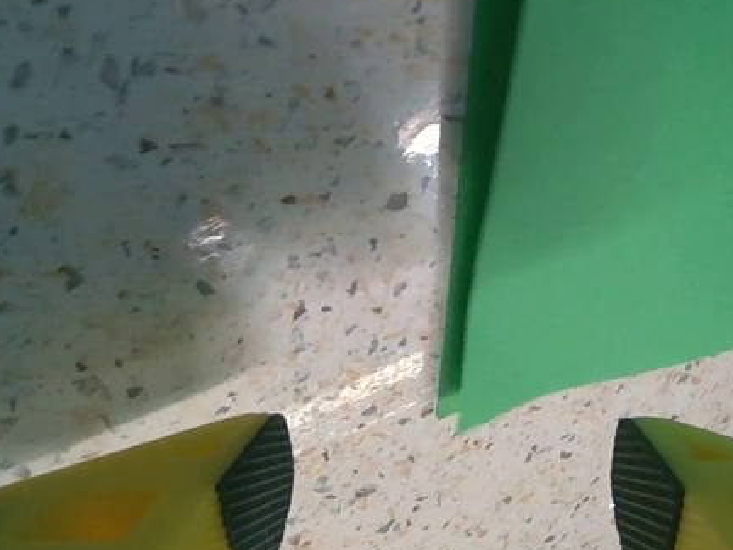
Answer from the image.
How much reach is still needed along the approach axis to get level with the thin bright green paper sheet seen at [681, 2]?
4.8 centimeters
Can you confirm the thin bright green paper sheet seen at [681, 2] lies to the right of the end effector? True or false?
true
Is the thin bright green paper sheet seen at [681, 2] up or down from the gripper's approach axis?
up
